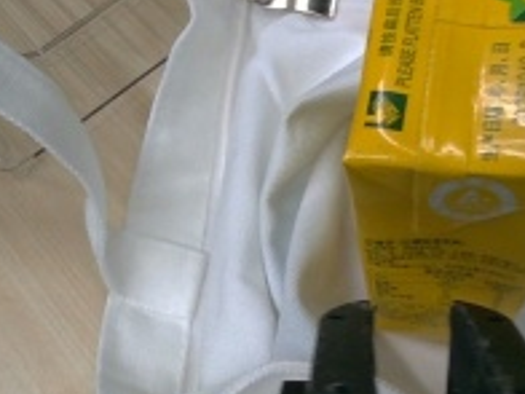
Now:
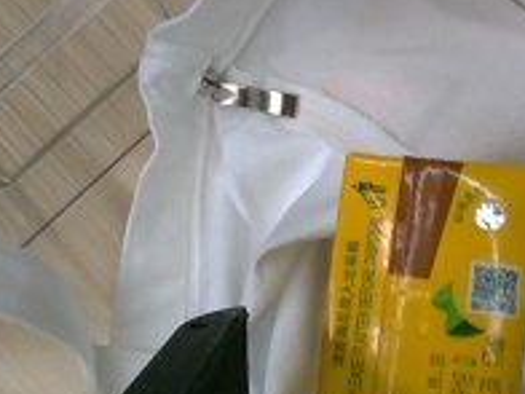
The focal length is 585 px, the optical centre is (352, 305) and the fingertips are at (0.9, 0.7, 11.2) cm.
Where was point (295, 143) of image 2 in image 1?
[332, 35]
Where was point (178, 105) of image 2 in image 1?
out of view
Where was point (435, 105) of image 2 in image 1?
out of view
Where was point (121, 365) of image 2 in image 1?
[135, 253]
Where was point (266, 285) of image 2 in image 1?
[297, 145]
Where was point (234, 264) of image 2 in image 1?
[263, 133]
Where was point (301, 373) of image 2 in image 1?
[330, 237]
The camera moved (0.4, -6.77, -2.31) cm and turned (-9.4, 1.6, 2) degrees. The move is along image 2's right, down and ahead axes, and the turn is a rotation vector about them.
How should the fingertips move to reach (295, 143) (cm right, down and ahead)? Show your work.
Match in image 1: (332, 35)
Lens distortion: small
Without the rotation = (332, 35) rotated by (9.4, -1.6, -2) degrees = (301, -91)
Shift in y = -91 − 143 = -234 px
Pixels from centre = -91 − 305 = -396 px
Depth = (focal length × move down − pixels from centre × move ahead) ÷ shift = (585 × (-6.77) − (-396) × (-2.31)) ÷ (-234) = (-3960.45 − 914.76) ÷ (-234) = -4875.21 ÷ (-234) = 20.8 cm
Right of the camera = (x − centre x) × depth ÷ focal length = (295 − 352) × 20.8 ÷ 585 = -2.0 cm
Down from the camera = (y − centre y) × depth ÷ focal length = (143 − 305) × 20.8 ÷ 585 = -5.8 cm
Offset = (right, down, depth) − fingertips = (-2.0, -5.8, 20.8) − (0.9, 0.7, 11.2) = (-2.9, -6.5, 9.6) cm
Is that point where the fingertips would close? no
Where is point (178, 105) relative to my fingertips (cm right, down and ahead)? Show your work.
Match in image 1: out of view, so can't triangulate
Depth by eye ≈ 20.0 cm
Right of the camera = (x − centre x) × depth ÷ focal length = (178 − 352) × 20.0 ÷ 585 = -5.9 cm
Down from the camera = (y − centre y) × depth ÷ focal length = (105 − 305) × 20.0 ÷ 585 = -6.8 cm
Offset = (right, down, depth) − fingertips = (-5.9, -6.8, 20.0) − (0.9, 0.7, 11.2) = (-6.8, -7.5, 8.8) cm
Is that point where the fingertips would close? no
